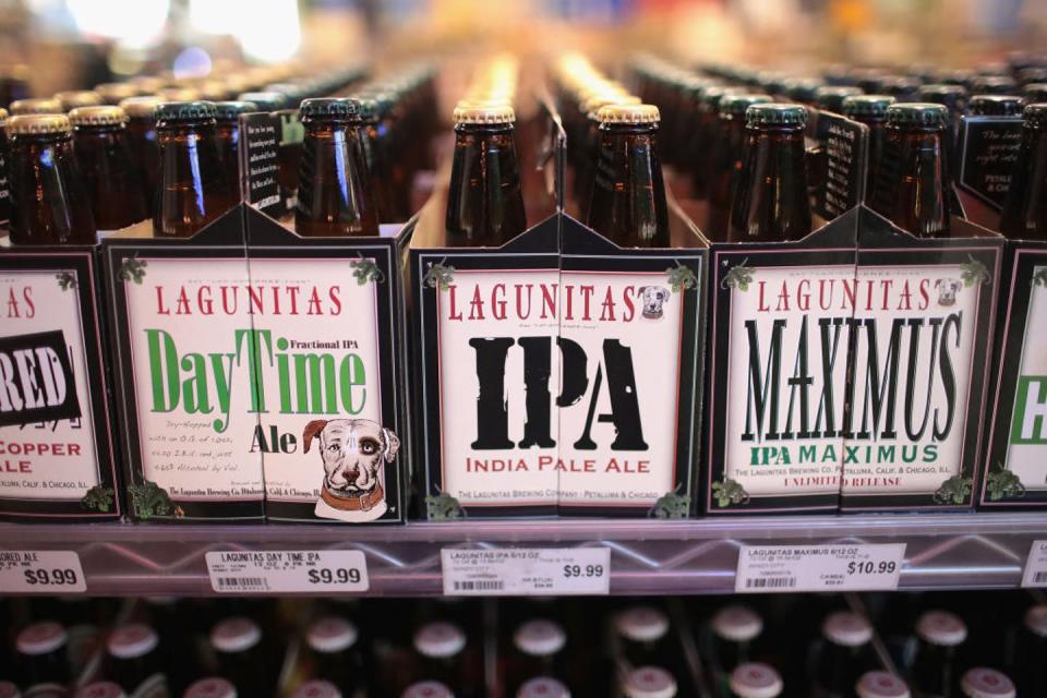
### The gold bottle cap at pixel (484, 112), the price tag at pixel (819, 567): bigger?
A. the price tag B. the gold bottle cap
A

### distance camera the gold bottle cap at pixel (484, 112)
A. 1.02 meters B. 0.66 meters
B

